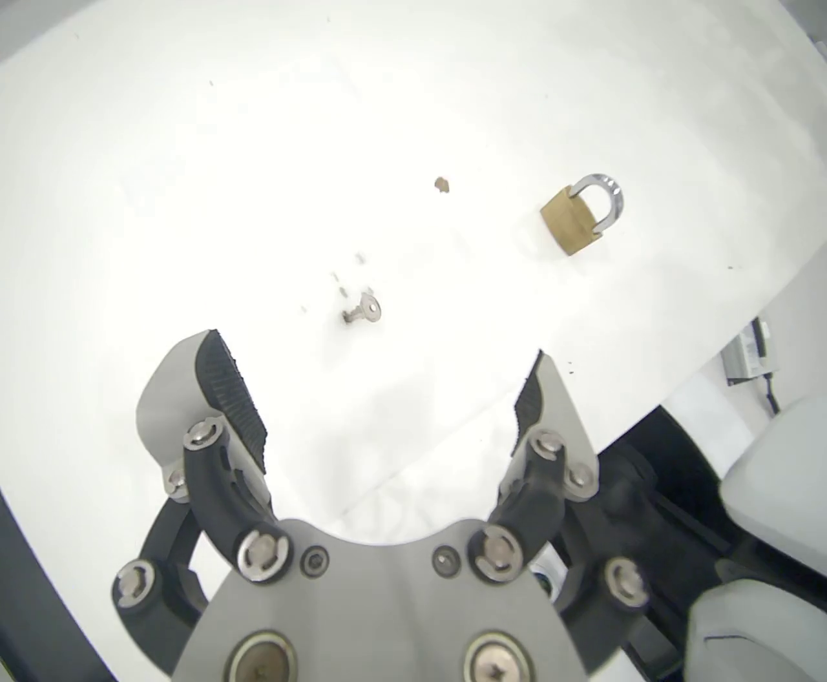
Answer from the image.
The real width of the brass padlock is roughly 0.040 m.
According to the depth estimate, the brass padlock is 0.222 m from the camera.
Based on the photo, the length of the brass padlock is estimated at 0.058 m.
